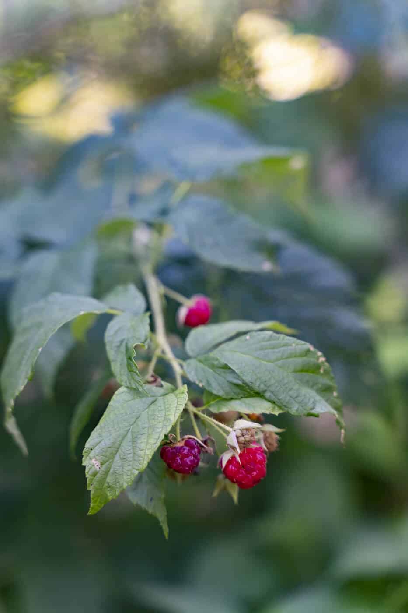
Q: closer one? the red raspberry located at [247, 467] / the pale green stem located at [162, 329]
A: red raspberry
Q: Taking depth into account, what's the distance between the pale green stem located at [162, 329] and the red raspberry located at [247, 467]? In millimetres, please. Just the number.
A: 78
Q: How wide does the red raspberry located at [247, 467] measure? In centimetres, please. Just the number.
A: 1.4
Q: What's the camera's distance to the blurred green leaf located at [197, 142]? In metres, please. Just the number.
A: 0.490
